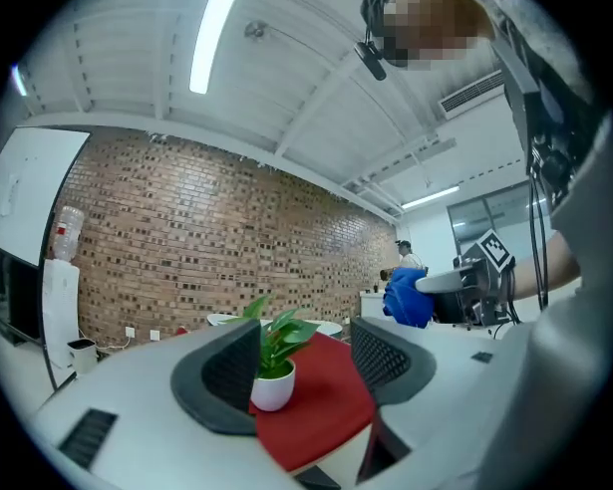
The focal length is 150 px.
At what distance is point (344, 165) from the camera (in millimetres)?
2817

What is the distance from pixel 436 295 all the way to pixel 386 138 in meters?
2.903

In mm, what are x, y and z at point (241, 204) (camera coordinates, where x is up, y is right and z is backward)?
(511, -819, -1807)

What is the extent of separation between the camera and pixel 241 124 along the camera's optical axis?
1898 mm

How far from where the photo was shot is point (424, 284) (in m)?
0.221

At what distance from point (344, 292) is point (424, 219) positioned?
10.726ft

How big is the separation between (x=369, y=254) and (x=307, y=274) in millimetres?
1718

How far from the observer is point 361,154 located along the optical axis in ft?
8.242

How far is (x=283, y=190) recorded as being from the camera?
2220 millimetres

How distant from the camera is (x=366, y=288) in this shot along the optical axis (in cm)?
293.3

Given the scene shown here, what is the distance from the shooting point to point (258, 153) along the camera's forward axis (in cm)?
210.5

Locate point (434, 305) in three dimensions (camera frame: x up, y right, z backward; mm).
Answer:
(-110, 231, -219)

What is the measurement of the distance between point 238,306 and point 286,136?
2.391m

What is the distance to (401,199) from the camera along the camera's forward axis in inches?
147.27

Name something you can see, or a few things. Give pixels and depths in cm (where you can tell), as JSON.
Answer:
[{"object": "red cover", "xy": [320, 410]}, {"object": "pot", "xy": [274, 389]}, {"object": "cloth", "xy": [408, 296], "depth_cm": 23.5}]

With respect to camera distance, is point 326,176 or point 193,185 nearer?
point 193,185

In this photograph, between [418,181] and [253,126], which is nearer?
[253,126]

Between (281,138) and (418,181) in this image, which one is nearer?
(281,138)
